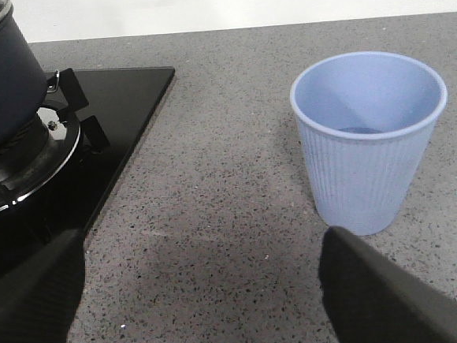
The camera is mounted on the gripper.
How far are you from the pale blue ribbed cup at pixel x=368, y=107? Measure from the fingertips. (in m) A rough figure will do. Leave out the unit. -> 0.20
